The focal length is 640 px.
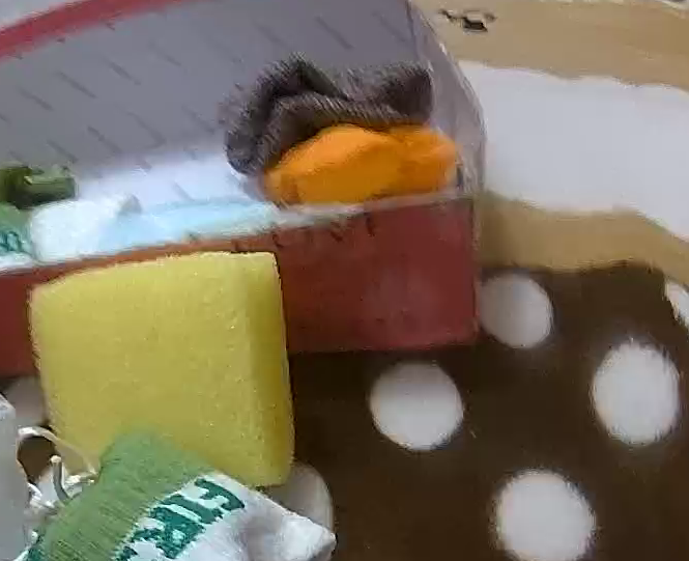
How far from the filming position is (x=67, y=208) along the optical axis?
250 millimetres

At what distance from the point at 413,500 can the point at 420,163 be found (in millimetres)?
115

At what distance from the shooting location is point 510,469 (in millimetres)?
152

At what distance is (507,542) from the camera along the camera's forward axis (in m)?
0.134

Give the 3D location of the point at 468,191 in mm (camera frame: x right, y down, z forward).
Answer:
(32, -23, 160)

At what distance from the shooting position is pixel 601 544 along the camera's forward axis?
5.12 inches

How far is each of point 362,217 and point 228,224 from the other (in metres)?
0.059

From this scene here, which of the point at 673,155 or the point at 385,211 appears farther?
the point at 673,155

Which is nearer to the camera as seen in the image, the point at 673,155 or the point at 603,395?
the point at 603,395

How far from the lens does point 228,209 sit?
0.689 feet

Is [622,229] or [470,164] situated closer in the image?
[470,164]

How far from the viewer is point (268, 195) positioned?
0.729 feet

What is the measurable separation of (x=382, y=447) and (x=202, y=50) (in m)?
0.216

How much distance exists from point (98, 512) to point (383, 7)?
0.246 meters

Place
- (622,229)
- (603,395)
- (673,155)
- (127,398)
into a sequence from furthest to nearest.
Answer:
(673,155) > (622,229) > (603,395) > (127,398)

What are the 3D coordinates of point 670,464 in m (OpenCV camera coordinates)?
(0.086, 0.039, 0.144)

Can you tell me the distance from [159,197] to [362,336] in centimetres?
13.6

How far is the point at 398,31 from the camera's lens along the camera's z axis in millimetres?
282

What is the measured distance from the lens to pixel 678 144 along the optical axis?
1.020 feet

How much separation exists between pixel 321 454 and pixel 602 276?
0.381ft

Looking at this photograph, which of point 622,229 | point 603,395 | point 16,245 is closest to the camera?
point 603,395

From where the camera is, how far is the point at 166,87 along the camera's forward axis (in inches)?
12.09

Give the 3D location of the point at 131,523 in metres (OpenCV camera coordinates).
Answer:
(-0.038, 0.044, 0.106)
